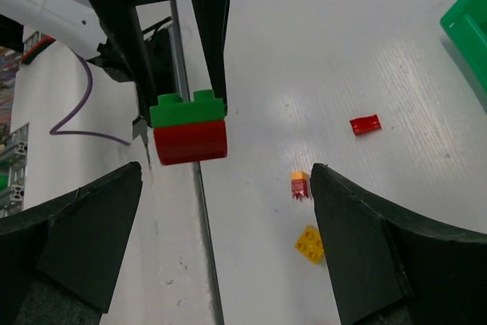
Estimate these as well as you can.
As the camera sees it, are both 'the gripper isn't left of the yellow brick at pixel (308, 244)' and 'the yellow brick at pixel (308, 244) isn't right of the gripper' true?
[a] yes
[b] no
b
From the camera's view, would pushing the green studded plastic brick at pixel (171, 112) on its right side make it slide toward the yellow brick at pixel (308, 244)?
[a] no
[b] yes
a
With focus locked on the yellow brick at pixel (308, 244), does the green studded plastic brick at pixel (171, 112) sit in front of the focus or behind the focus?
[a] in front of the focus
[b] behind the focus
a
